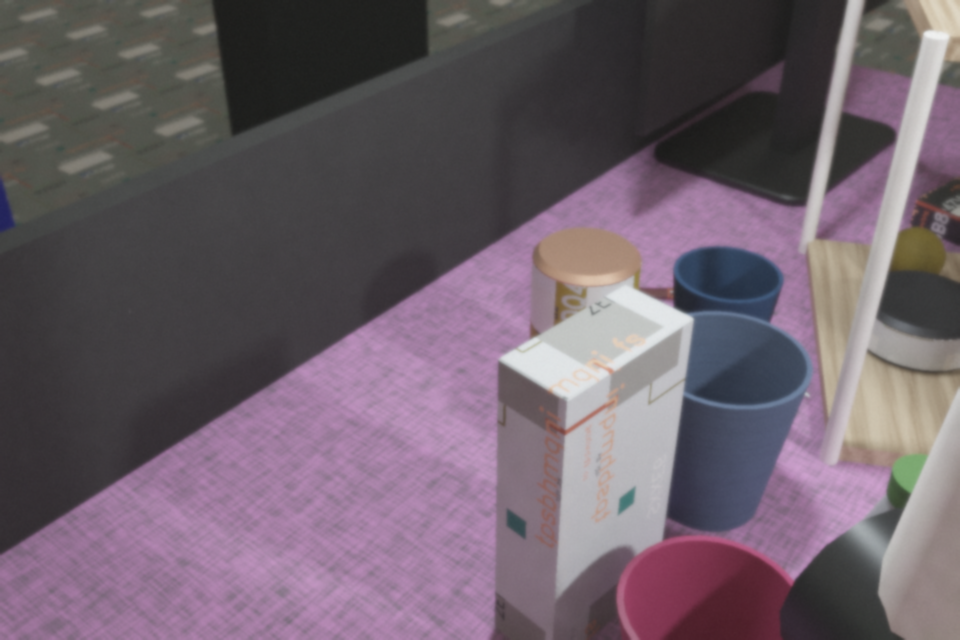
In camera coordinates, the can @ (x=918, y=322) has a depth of 27 in.
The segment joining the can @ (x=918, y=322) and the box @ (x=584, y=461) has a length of 14 in.
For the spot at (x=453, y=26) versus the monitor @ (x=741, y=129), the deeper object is the spot at (x=453, y=26).
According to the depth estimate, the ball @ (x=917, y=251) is 30 in from the camera.
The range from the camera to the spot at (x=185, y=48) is 152 in.
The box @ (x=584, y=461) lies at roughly 18 in from the camera.
